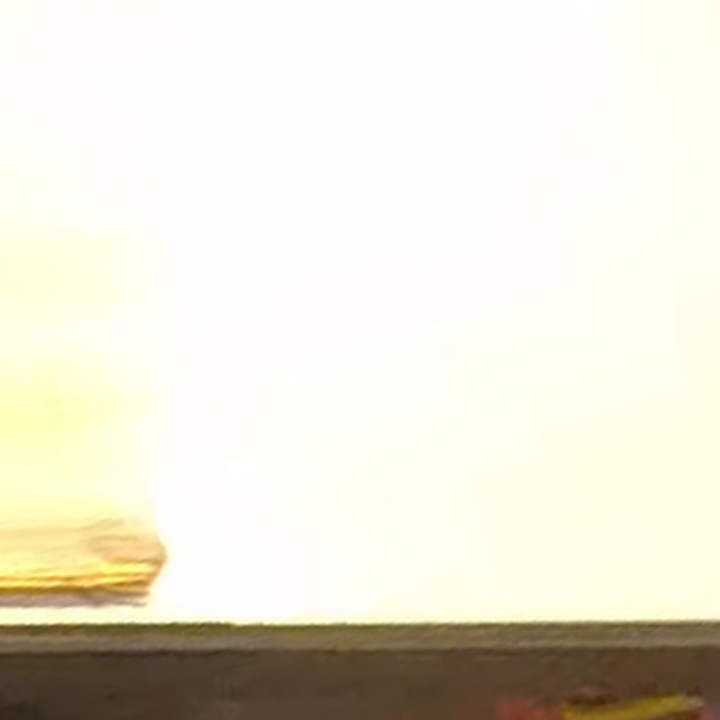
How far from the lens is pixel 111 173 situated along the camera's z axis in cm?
100.2

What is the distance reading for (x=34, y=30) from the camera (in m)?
1.030

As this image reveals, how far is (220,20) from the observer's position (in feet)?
3.409

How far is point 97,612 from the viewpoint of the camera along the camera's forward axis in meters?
0.708

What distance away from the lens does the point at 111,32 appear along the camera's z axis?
1.030 metres

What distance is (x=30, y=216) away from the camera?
97.6cm

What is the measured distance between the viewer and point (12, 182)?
980mm

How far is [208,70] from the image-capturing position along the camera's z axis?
1.027 metres

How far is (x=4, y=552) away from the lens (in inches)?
29.31

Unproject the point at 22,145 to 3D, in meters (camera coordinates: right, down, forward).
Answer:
(-0.212, -0.136, 0.991)
